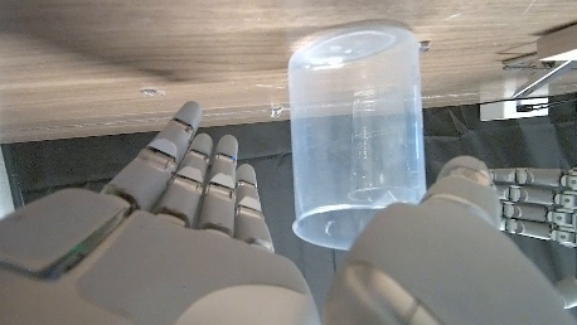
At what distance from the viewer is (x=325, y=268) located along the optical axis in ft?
2.624

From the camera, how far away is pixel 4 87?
6.10 inches

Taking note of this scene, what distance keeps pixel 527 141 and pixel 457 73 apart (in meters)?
0.829

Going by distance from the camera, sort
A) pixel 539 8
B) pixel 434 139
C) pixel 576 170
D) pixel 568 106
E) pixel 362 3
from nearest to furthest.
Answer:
pixel 362 3, pixel 539 8, pixel 576 170, pixel 434 139, pixel 568 106

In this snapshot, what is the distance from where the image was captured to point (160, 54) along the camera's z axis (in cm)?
13.8

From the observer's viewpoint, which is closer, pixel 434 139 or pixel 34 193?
pixel 34 193

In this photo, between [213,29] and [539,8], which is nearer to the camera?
[213,29]

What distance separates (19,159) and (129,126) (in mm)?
372

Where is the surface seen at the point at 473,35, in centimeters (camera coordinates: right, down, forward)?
(10.4, -6.7, 17.7)

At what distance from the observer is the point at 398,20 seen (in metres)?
0.138

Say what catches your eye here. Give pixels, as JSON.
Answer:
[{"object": "clear measuring cup", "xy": [359, 134]}]

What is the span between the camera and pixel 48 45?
0.108 m

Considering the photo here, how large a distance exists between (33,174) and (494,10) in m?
0.854

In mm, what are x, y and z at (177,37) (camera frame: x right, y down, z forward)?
(-50, -51, 119)

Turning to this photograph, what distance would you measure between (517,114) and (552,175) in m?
0.564

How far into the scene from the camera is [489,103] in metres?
0.876

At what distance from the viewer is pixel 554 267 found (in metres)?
0.986

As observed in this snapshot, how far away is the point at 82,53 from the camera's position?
0.122 meters
